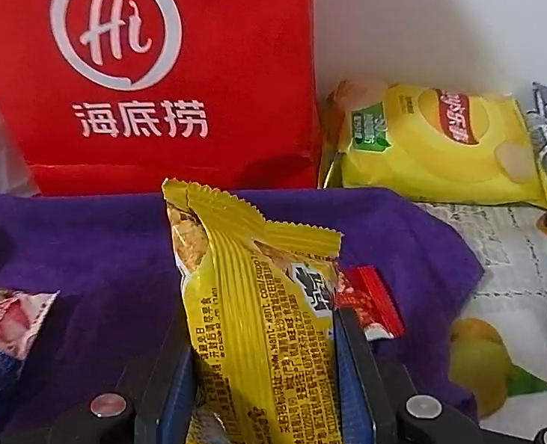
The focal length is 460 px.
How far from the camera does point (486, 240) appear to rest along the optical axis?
30.1 cm

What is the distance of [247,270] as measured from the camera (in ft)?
0.350

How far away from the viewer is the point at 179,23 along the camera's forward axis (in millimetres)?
229

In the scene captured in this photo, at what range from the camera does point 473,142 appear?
0.318m

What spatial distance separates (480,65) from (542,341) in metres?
0.246

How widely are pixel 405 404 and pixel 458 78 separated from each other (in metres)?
0.366

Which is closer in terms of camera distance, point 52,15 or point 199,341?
point 199,341

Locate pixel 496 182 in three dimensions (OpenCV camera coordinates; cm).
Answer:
(16.3, -2.7, 30.8)

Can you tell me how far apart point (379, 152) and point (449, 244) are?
82mm

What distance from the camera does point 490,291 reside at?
0.271 meters

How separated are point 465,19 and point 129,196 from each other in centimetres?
30.5

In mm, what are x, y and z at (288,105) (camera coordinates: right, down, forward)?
(9, -67, 260)

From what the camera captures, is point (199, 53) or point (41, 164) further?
point (41, 164)

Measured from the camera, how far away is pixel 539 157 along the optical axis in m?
0.321

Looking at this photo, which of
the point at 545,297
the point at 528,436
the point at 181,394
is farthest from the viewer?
the point at 545,297

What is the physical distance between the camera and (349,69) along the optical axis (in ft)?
1.241

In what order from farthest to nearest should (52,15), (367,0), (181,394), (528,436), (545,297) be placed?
(367,0)
(545,297)
(52,15)
(528,436)
(181,394)

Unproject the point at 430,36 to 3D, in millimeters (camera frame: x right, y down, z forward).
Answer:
(134, -156, 351)

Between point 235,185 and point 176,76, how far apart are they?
8.6 centimetres

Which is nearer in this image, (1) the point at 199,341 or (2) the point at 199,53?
(1) the point at 199,341

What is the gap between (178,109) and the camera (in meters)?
0.270

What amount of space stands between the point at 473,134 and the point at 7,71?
0.336m

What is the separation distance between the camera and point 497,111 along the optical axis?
338 mm
